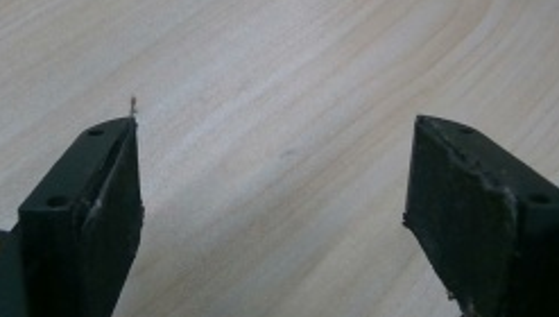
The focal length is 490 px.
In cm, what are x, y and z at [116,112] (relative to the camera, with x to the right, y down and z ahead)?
(-4.3, -1.2, 12.6)

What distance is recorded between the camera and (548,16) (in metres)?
0.166

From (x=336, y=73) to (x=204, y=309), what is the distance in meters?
0.074

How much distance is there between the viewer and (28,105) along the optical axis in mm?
123

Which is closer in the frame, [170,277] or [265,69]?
[170,277]

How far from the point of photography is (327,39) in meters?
0.147

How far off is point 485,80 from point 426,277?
64 millimetres

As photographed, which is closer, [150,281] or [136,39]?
[150,281]

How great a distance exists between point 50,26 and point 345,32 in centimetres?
8.7

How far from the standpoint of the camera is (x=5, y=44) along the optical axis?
12.8cm

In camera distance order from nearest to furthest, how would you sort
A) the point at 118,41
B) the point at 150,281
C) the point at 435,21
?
the point at 150,281 < the point at 118,41 < the point at 435,21

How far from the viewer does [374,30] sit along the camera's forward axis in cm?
15.1

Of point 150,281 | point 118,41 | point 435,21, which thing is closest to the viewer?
point 150,281

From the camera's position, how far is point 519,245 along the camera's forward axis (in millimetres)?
64

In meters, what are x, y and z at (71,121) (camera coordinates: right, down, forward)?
(-0.054, -0.010, 0.123)

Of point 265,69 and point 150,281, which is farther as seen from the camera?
point 265,69

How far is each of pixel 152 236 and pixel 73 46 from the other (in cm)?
5.9

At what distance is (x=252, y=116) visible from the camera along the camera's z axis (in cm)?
13.3

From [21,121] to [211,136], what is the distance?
4.9 centimetres

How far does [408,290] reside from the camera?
12.4 centimetres

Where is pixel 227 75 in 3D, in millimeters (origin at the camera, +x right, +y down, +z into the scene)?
(-15, -23, 136)

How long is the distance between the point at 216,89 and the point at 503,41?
0.093m

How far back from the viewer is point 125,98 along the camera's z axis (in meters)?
0.128
